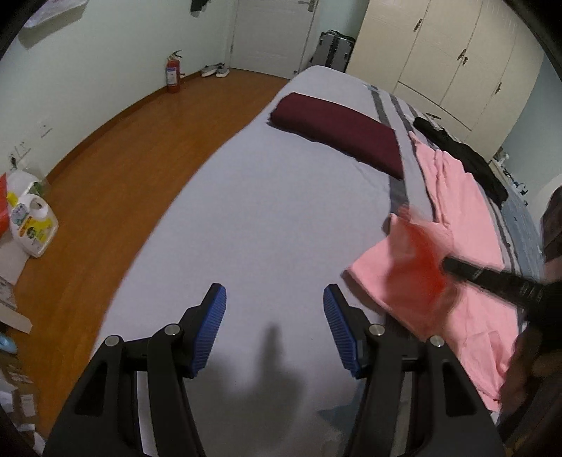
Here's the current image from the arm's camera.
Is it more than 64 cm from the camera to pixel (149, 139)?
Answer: yep
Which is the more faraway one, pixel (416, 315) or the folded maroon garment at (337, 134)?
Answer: folded maroon garment at (337, 134)
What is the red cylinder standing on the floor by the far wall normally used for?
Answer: It looks like a fire extinguisher, which is used to put out small fires.
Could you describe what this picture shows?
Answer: Black gripper fingers reach over a large light grey surface with a folded maroon cloth, pink fabric and a black cloth on it, in a room with a wooden floor, pale cupboards and a white door.
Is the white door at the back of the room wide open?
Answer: No, the door at the back is closed.
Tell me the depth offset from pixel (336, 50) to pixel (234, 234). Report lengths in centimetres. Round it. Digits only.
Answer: -93
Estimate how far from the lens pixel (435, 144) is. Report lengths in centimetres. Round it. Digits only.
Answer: 58
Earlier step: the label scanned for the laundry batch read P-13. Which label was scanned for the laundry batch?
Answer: P-13
